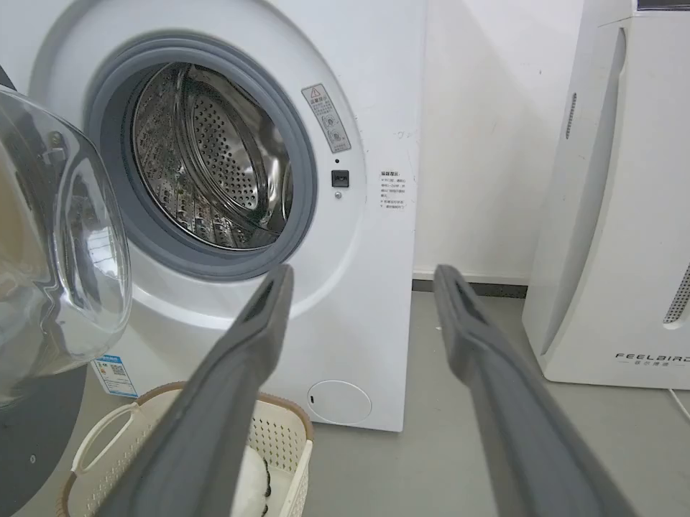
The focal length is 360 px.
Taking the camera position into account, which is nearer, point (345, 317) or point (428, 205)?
point (345, 317)

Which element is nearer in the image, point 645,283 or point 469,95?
point 645,283

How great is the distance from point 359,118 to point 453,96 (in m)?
0.54

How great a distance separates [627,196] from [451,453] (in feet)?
1.70

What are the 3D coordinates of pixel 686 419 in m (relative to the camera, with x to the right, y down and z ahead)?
(0.665, 0.316, 0.639)

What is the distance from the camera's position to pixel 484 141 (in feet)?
2.79

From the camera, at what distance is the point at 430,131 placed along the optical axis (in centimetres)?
85.8

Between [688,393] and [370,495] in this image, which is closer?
[370,495]

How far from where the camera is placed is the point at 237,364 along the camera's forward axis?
3.00 inches

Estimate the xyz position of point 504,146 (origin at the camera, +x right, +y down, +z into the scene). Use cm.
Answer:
(39.0, -27.6, 84.4)

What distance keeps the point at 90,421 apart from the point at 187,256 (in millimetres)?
441

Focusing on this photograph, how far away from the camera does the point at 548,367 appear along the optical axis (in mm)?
721

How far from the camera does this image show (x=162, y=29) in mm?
412

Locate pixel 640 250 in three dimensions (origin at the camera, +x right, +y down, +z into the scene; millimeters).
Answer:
(487, -13, 553)

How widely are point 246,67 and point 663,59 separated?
0.55 meters

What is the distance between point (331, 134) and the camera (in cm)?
42.7

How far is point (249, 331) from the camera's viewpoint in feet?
0.27

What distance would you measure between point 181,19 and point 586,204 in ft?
2.14

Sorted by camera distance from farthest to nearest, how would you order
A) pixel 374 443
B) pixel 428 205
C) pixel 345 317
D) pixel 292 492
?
pixel 428 205
pixel 374 443
pixel 345 317
pixel 292 492

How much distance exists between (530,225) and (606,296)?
1.134 ft

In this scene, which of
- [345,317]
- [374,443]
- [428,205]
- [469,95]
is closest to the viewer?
[345,317]

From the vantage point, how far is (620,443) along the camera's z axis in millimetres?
611

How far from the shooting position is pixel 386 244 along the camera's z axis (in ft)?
1.51
